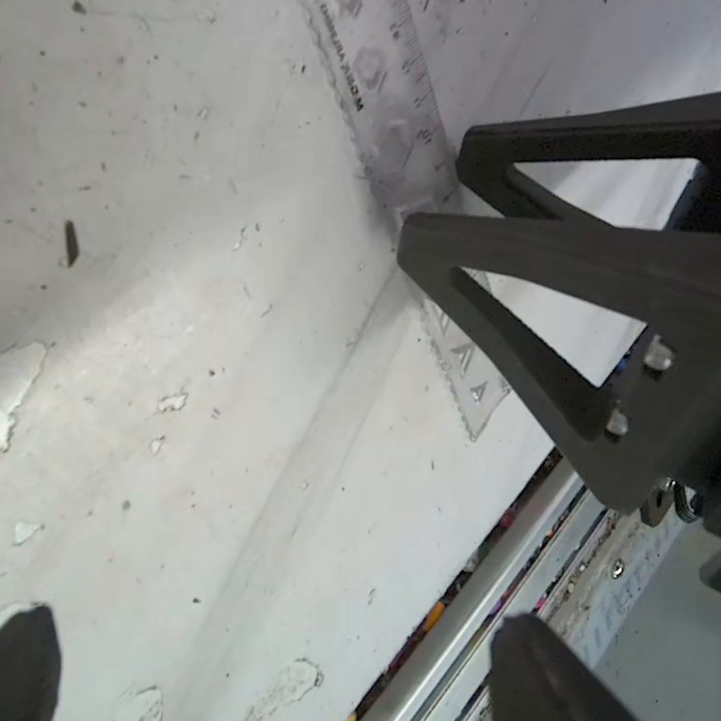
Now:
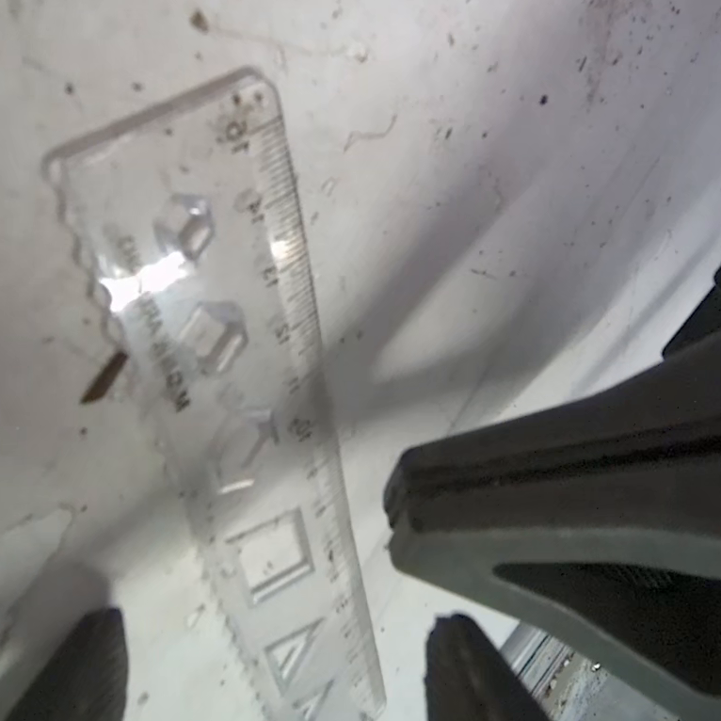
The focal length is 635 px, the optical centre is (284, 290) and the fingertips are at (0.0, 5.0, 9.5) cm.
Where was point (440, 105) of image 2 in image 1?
[289, 48]
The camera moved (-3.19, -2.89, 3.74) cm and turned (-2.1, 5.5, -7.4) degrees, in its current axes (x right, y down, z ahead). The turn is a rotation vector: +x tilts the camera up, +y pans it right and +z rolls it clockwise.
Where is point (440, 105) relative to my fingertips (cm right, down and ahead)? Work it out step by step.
Match in image 1: (289, 48)
Lens distortion: small
Corrected for the turn = (289, 48) rotated by (2.1, -5.5, 7.4) degrees = (261, 19)
Parallax in x = 261 - 440 = -179 px
Pixels from centre = 261 - 284 = -23 px
Depth = (focal length · move right - pixels from centre · move ahead) / parallax = (635 · (-3.19) - (-23) · 3.74) / (-179) = (-2025.65 - (-86.02)) / (-179) = -1939.63 / (-179) = 10.8 cm
Right of the camera ≈ 2.7 cm
Down from the camera ≈ -2.9 cm
Offset = (right, down, depth) - fingertips = (2.7, -2.9, 10.8) - (0.0, 5.0, 9.5) = (2.7, -7.9, 1.3) cm
If I closed now, would that point be between the fingertips? no
